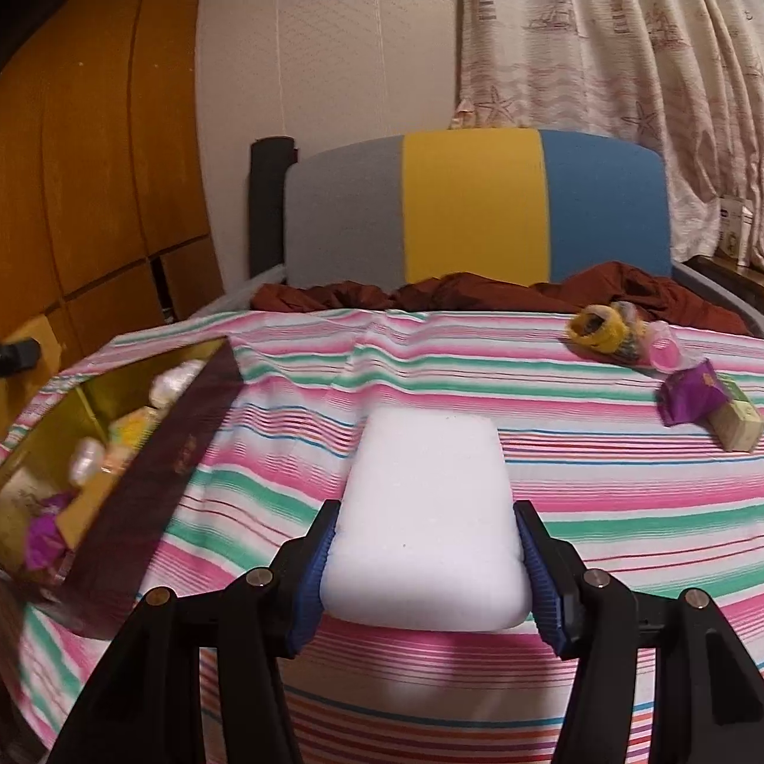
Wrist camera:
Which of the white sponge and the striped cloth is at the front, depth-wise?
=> The white sponge.
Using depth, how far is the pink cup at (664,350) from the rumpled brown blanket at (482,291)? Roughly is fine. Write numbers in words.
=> Twenty-five centimetres.
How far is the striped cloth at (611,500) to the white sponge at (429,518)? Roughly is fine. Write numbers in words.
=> Thirteen centimetres.
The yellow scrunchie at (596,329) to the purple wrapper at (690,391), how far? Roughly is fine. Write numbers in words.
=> Eleven centimetres.
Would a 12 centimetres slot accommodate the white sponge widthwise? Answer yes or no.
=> Yes.
